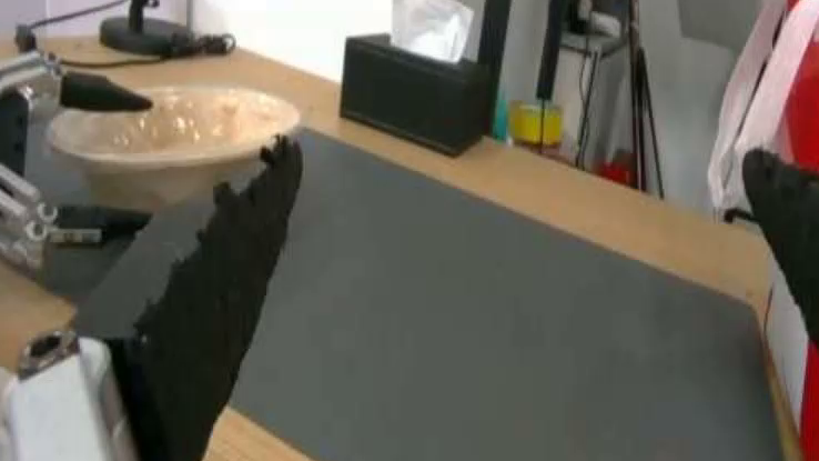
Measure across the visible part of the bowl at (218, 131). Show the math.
Real size: about 20.0 cm
Edges: (79, 168), (297, 111)
Size in pixels = sqrt((297 - 79)^2 + (168 - 111)^2) = 225 px
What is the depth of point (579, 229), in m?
0.66
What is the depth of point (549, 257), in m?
0.58
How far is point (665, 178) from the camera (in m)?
3.12
